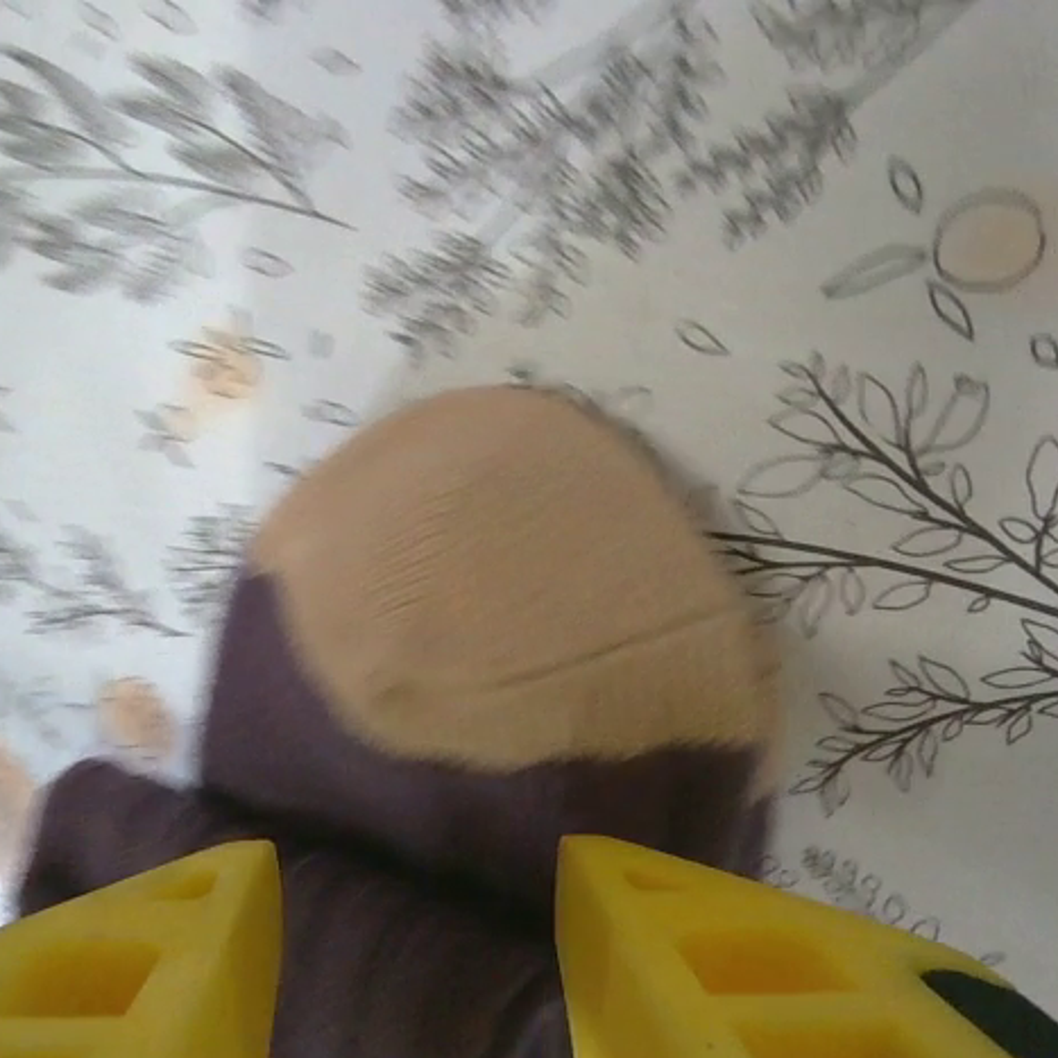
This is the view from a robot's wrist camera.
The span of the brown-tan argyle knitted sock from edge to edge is 3.0 inches.
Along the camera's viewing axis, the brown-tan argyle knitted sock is 4.4 inches out.
